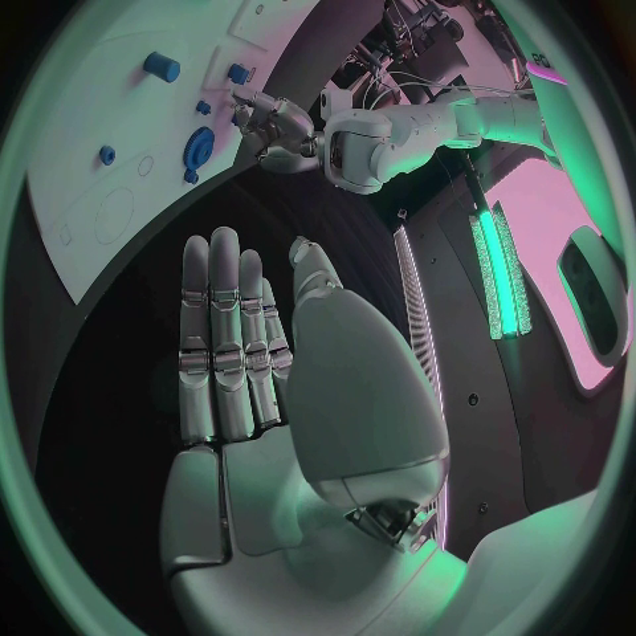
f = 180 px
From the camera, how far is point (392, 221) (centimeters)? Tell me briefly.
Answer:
The distance from the camera to point (392, 221) is 256cm.
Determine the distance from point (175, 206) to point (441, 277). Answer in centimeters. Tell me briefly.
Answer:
From point (175, 206) to point (441, 277) it is 212cm.
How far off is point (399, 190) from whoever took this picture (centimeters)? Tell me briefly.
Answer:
In this image, the depth of point (399, 190) is roughly 235cm.
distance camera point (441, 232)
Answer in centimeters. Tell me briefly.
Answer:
The z-distance from the camera to point (441, 232) is 184cm.
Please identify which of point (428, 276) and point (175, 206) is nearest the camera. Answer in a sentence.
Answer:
Of the two, point (428, 276) and point (175, 206), the one nearest the camera is point (175, 206).
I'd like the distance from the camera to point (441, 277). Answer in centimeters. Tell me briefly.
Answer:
The distance from the camera to point (441, 277) is 159cm.
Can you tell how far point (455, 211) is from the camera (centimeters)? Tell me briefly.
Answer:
The photo places point (455, 211) at a depth of 174cm.
